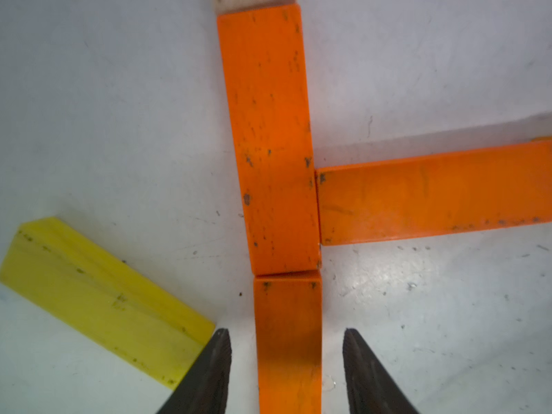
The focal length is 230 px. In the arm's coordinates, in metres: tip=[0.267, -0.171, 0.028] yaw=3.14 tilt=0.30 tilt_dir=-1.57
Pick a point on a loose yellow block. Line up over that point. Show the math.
Loose yellow block: pixel (100, 297)
Where the gripper would land: (281, 339)
Gap right in the image: about -0.072 m
Gap up in the image: about 0.017 m
Image right, in the arm's axes = (cos(yaw), sin(yaw)) = (cos(3.14), sin(3.14)) = (-1.000, 0.002)
Image up, in the arm's axes = (-sin(yaw), cos(yaw)) = (-0.002, -1.000)
Move = gap right * image right + gap up * image up = -0.072 * (-1.000, 0.002) + 0.017 * (-0.002, -1.000) = (0.072, -0.017) m
New position = tip + move = (0.267, -0.171) + (0.072, -0.017) = (0.339, -0.188) m
Length of the move = sqrt(0.072^2 + (-0.017)^2) = 0.074 m
Lined up before moving (within 0.02 m)? 0.074 >= 0.02, so no
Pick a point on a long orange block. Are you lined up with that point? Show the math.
Long orange block: pixel (270, 143)
Where the gripper would land: (281, 339)
Gap right in the image: about -0.003 m
Gap up in the image: about 0.073 m
Image right, in the arm's axes = (cos(yaw), sin(yaw)) = (cos(3.14), sin(3.14)) = (-1.000, 0.002)
Image up, in the arm's axes = (-sin(yaw), cos(yaw)) = (-0.002, -1.000)
Move = gap right * image right + gap up * image up = -0.003 * (-1.000, 0.002) + 0.073 * (-0.002, -1.000) = (0.003, -0.073) m
New position = tip + move = (0.267, -0.171) + (0.003, -0.073) = (0.270, -0.244) m
Length of the move = sqrt(0.003^2 + (-0.073)^2) = 0.073 m
Lined up (within 0.02 m)? 0.073 >= 0.02, so no
